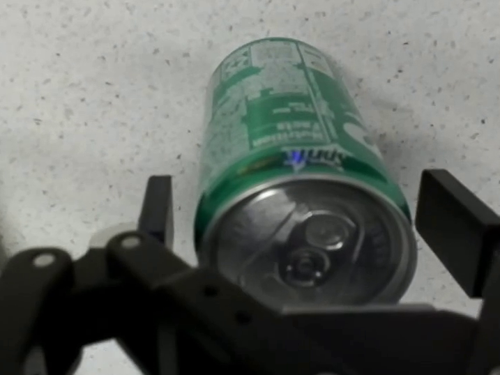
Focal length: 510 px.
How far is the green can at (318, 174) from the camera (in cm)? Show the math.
True span: about 4.9 cm
Edge pixels: (201, 169), (391, 178)
Span in the image = sqrt((391 - 201)^2 + (178 - 169)^2) = 190 px
Distance from the camera = focal length * true span / span in the image = 510 * 4.9 / 190 = 13.2 cm
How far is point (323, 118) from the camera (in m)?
0.138
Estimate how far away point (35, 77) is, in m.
0.216
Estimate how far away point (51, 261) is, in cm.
10.8
